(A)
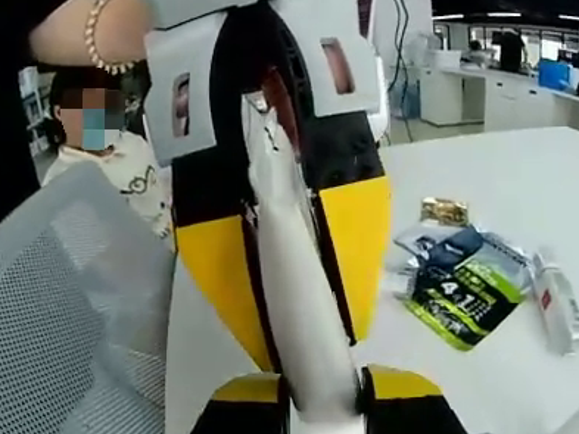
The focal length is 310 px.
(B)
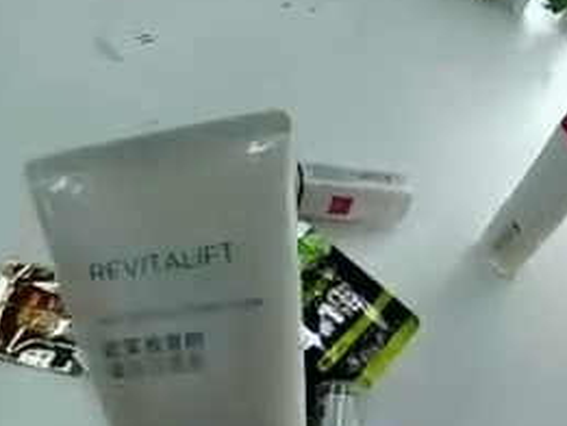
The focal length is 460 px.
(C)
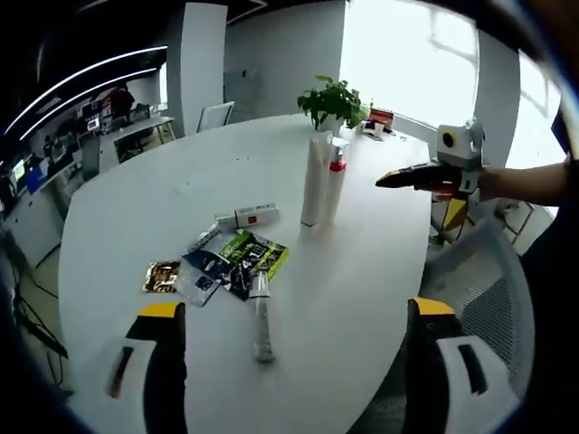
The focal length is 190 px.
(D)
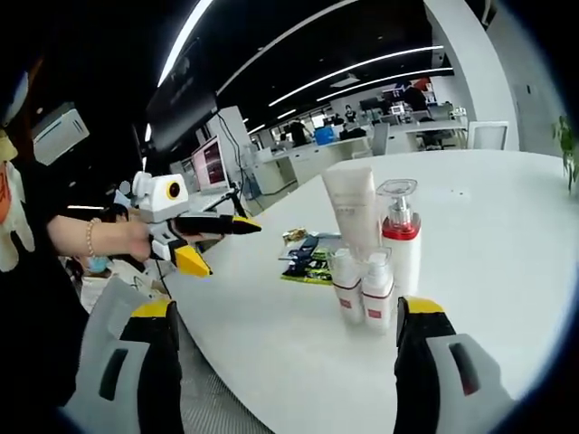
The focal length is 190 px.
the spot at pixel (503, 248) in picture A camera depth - 0.284 m
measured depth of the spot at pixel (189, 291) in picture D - 0.424 m
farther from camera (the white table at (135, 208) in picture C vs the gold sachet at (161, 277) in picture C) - the white table
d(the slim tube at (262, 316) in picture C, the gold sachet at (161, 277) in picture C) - 0.187 m
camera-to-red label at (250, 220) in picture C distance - 0.355 m
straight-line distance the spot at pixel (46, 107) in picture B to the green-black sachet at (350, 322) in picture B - 0.290 m
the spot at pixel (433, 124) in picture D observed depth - 1.801 m
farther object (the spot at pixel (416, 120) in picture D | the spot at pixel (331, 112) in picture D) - the spot at pixel (331, 112) in picture D
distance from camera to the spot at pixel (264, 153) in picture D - 3.803 m
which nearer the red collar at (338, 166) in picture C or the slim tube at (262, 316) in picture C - the slim tube
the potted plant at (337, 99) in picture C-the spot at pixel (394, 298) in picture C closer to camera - the spot at pixel (394, 298) in picture C
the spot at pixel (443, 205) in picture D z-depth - 0.350 m
